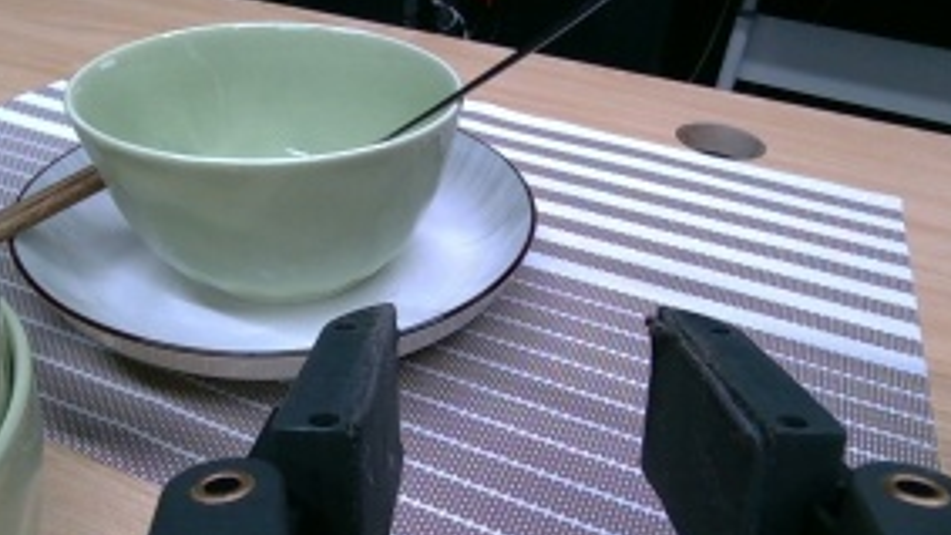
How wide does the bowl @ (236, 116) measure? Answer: 10 cm
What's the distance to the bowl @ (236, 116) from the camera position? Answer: 28 cm
